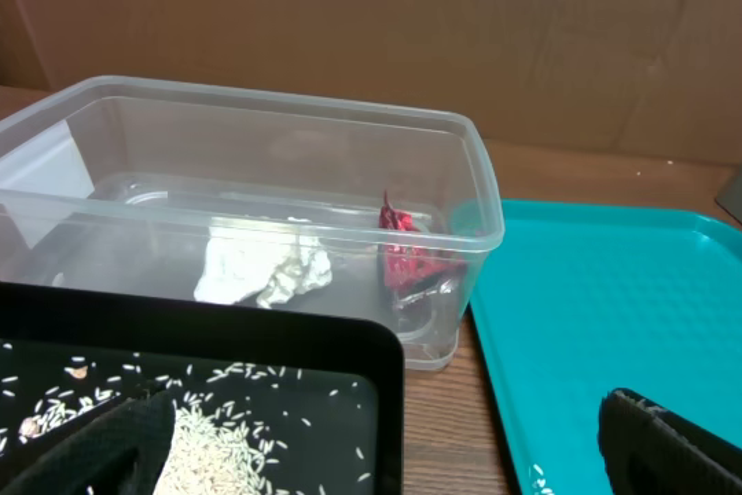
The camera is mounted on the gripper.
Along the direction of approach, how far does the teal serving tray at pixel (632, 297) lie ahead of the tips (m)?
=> about 0.245 m
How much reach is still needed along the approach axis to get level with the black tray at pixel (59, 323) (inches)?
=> about 5.8 in
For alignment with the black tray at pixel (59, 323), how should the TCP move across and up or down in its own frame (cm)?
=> 19.8 cm left / 8.6 cm down
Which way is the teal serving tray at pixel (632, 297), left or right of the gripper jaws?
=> right
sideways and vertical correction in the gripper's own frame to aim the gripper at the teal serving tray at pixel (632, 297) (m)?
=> 0.204 m right / 0.128 m down
